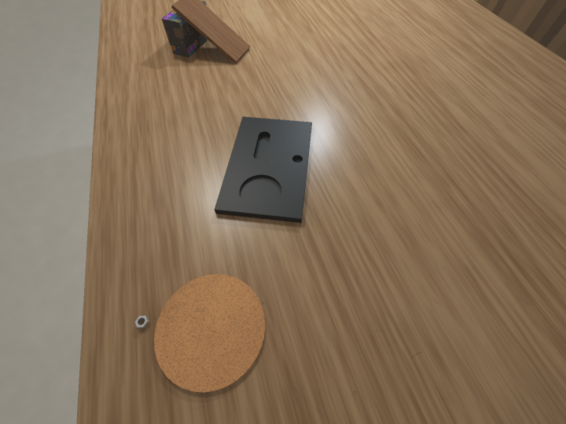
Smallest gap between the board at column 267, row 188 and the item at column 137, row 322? Around 12.3 cm
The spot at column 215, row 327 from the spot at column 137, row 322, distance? Around 7.1 cm
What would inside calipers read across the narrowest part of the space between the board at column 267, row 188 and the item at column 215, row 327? Around 7.1 cm
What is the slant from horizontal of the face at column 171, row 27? Around 90 deg
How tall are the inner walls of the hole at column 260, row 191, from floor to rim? Around 0.4 cm
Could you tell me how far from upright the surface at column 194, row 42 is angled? Around 0 deg
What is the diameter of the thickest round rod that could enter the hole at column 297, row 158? Around 1.3 cm
